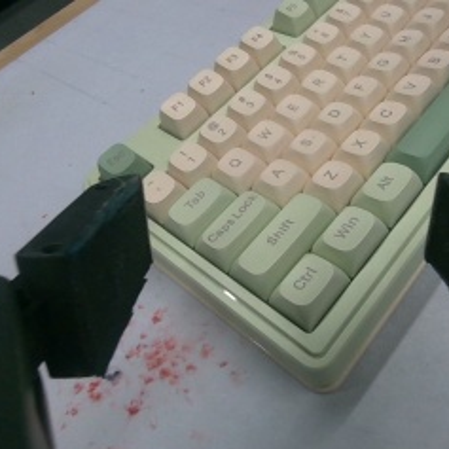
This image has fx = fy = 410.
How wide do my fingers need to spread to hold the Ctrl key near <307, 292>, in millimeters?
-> 16 millimeters
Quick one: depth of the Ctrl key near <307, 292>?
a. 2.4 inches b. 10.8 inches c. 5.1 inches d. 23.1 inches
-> c.
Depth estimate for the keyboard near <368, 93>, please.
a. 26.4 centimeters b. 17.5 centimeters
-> b.
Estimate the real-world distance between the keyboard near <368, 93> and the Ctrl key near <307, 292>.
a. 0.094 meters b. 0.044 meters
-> a.
